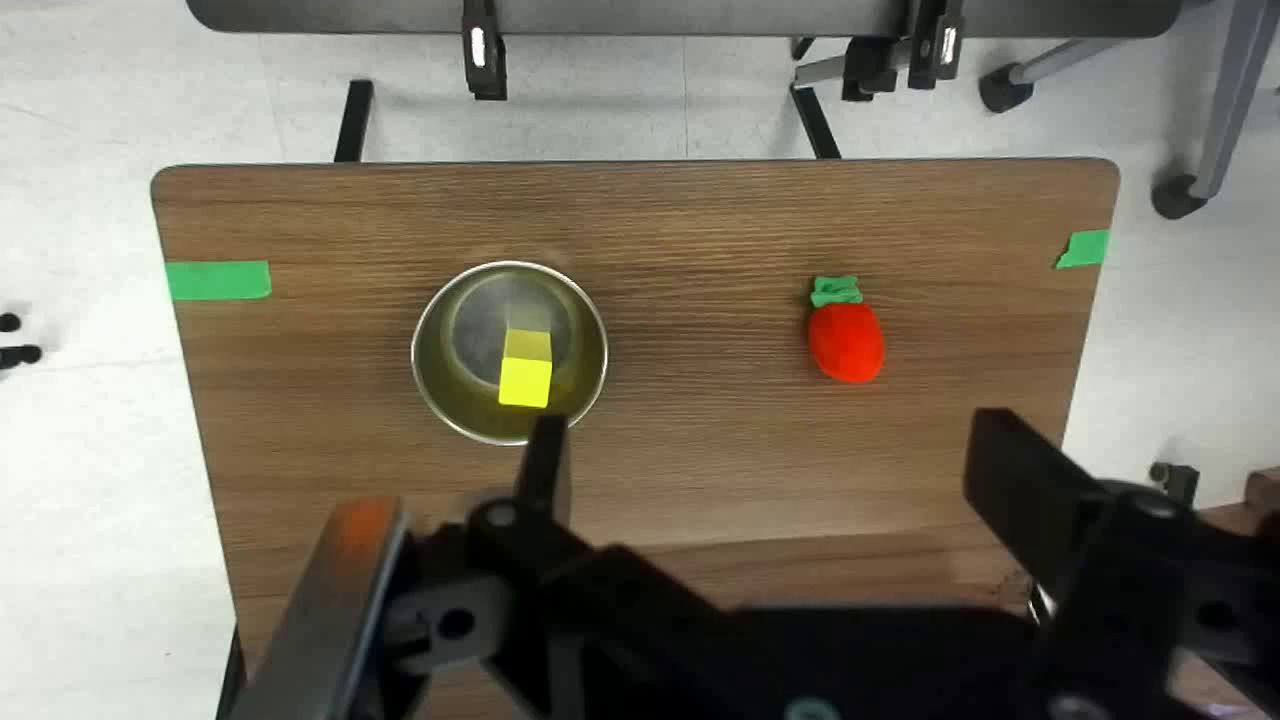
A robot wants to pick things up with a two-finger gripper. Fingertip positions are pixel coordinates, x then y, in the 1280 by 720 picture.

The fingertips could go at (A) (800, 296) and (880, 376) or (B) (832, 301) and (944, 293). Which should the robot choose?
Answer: A

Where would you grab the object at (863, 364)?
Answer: [[798, 328], [884, 326]]

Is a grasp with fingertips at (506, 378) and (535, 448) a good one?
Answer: No

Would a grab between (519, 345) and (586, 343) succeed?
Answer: No

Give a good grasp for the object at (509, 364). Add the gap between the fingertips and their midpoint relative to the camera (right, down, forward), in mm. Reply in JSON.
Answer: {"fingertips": [[486, 364], [566, 367]], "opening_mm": 50, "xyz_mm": [-74, 2, 460]}

